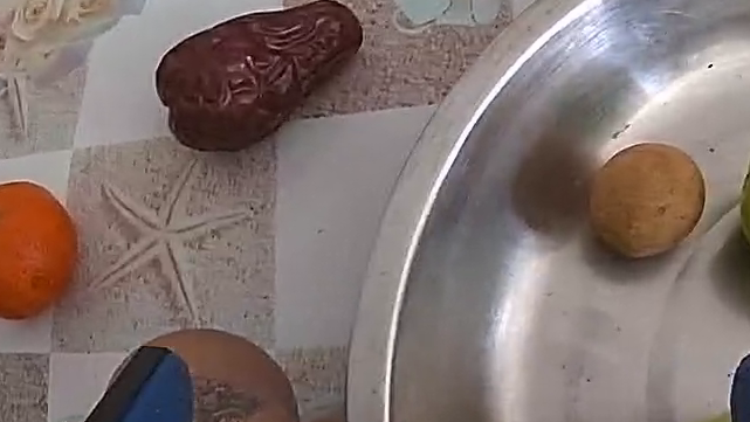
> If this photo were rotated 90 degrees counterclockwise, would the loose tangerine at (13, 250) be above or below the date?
below
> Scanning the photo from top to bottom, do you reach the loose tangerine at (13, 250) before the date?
no
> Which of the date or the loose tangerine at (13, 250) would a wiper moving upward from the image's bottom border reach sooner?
the loose tangerine
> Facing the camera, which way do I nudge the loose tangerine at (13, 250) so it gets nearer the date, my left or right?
left
